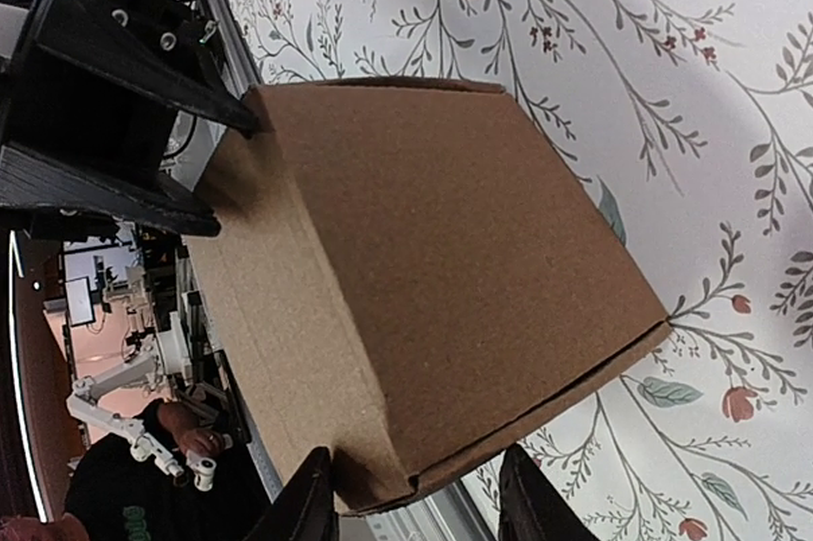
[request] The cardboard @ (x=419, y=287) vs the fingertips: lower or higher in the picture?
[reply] higher
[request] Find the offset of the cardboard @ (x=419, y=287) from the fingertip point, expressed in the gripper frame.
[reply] right: 0.0 inches, up: 1.4 inches and forward: 0.7 inches
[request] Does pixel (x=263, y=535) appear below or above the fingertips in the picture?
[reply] below
